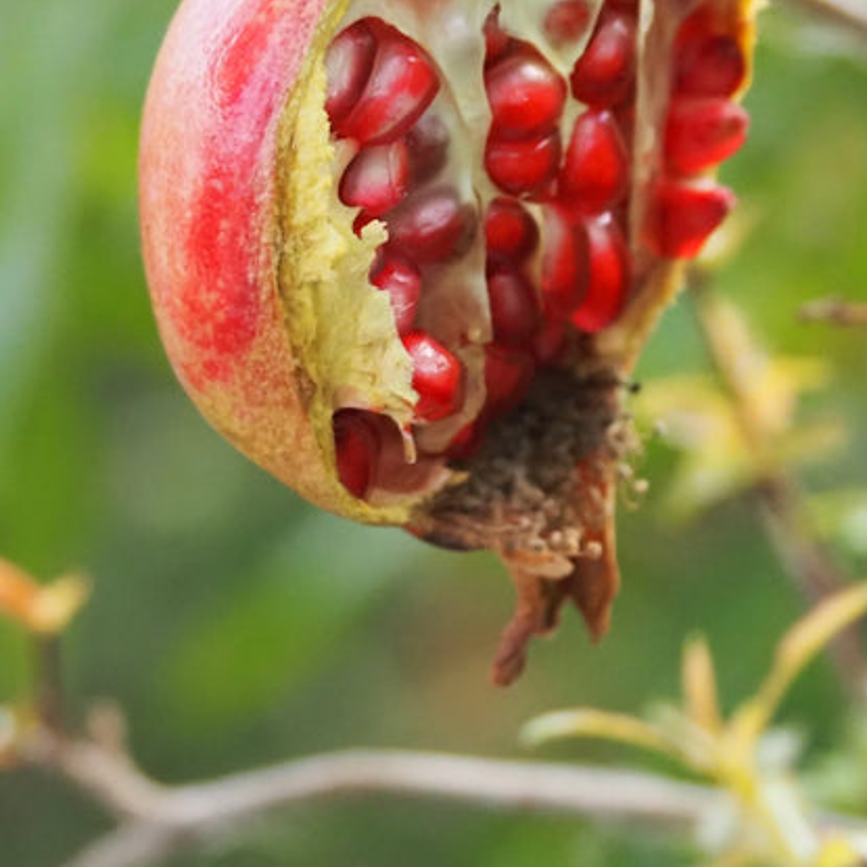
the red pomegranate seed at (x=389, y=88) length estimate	1.1 centimetres.
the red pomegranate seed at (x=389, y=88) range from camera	25.3 centimetres.
